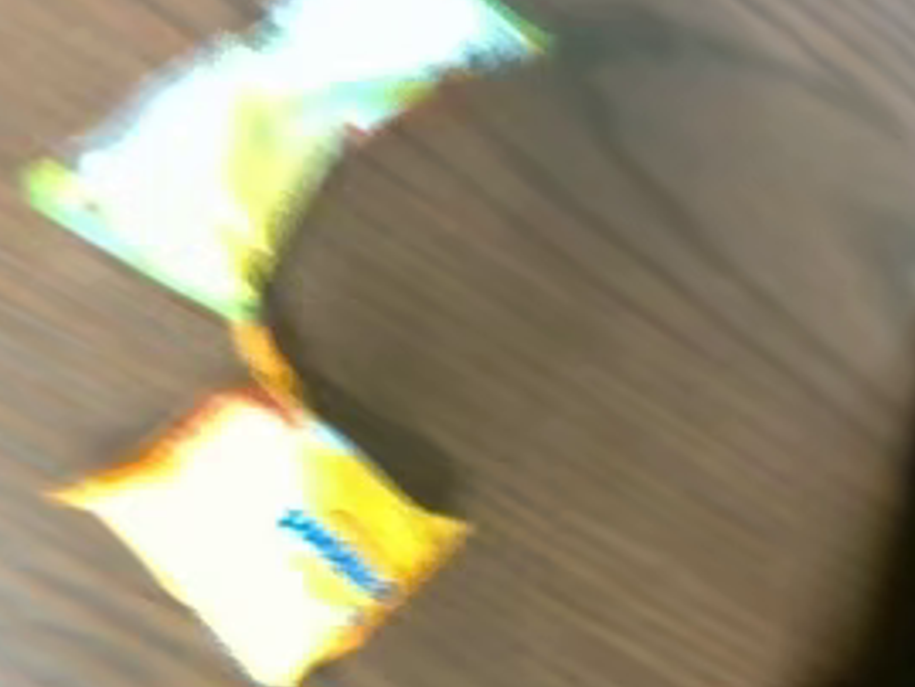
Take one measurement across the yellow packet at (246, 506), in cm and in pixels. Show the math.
Actual size ≈ 6.3 cm
Endpoints: (164, 436), (378, 619)
Size in pixels = √((378 - 164)² + (619 - 436)²) = 282 px
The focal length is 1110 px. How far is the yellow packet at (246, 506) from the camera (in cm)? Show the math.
Depth = focal length · actual size / size in pixels = 1110 · 6.3 / 282 = 24.8 cm
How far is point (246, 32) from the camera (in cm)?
28.0
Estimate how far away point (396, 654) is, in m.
0.275
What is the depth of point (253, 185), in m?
0.245
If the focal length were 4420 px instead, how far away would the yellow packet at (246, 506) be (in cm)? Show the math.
Depth = focal length · actual size / size in pixels = 4420 · 6.3 / 282 = 98.7 cm
